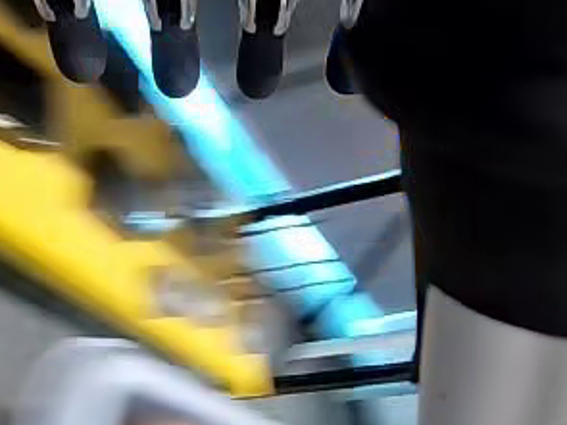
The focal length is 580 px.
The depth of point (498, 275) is 3.0 inches.
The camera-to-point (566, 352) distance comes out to 3.1 inches.
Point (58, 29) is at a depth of 5.7 inches.
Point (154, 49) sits 6.3 inches from the camera.
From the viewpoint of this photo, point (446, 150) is 2.7 inches away.
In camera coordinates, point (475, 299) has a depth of 3.1 inches.
